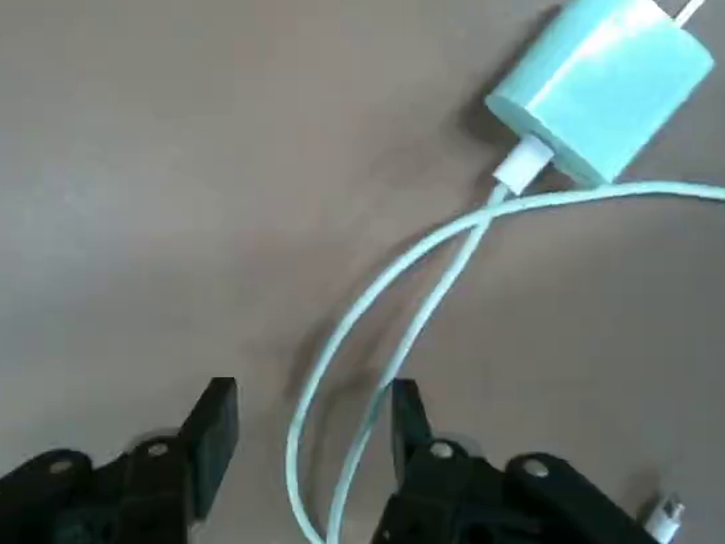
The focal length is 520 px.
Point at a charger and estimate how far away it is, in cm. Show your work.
Pixel: (606, 76)
Edges: (541, 36), (654, 134)
Span in pixels = √((654 - 541)² + (134 - 36)²) = 150 px
Real span ≈ 4.1 cm
Distance = focal length × real span / span in pixels = 520 × 4.1 / 150 = 14.2 cm
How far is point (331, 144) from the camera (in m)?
0.169
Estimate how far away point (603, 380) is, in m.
0.175
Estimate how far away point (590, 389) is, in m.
0.176
